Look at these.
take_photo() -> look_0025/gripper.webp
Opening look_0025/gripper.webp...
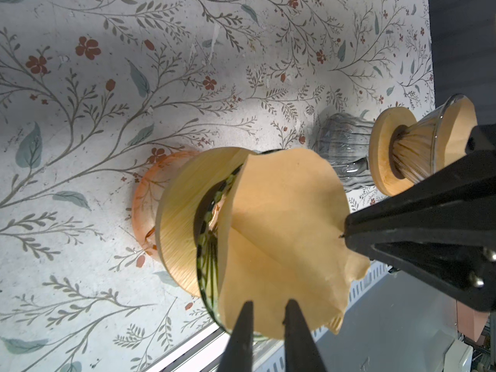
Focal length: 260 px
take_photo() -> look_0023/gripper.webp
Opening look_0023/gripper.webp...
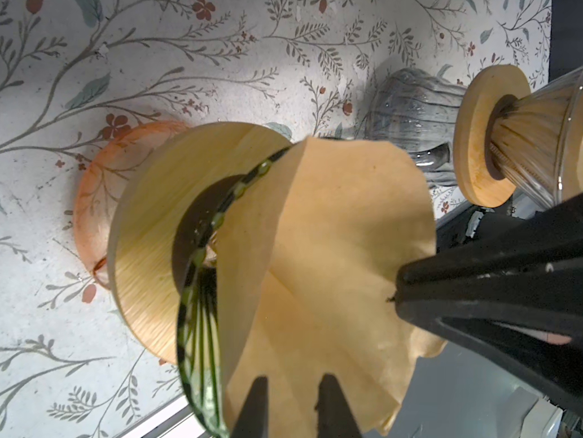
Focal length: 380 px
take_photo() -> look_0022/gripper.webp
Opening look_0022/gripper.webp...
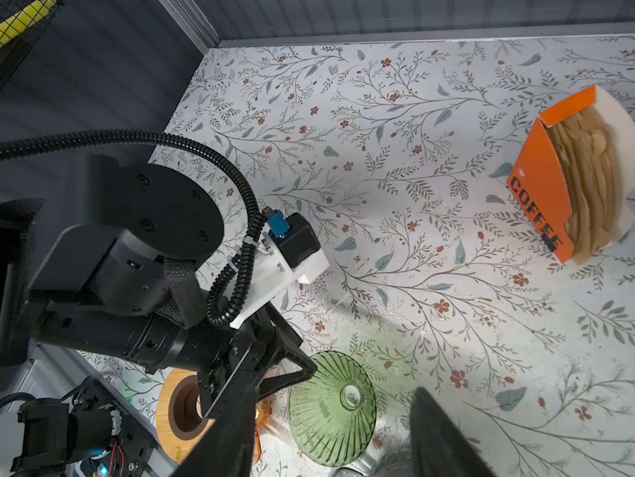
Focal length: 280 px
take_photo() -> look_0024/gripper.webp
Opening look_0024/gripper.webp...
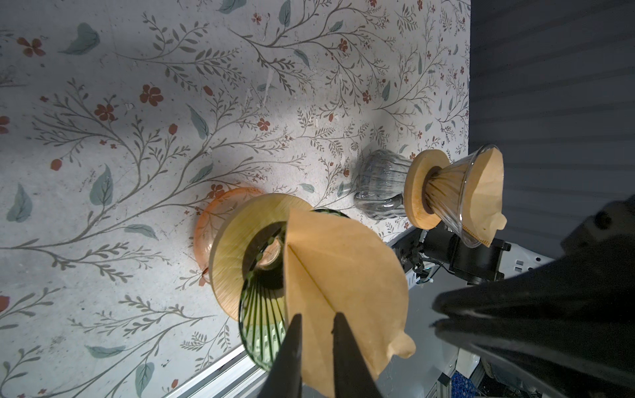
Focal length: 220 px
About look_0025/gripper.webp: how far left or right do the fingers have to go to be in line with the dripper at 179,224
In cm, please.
Left 5.3 centimeters.
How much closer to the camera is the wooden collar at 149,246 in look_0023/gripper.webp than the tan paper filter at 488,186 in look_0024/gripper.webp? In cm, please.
10.3 centimeters.
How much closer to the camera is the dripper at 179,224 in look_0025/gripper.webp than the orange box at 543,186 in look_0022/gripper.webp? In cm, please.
12.7 centimeters.
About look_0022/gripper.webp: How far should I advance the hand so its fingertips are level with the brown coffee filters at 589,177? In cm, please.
19.0 centimeters.
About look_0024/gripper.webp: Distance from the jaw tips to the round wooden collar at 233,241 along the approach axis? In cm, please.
6.7 centimeters.
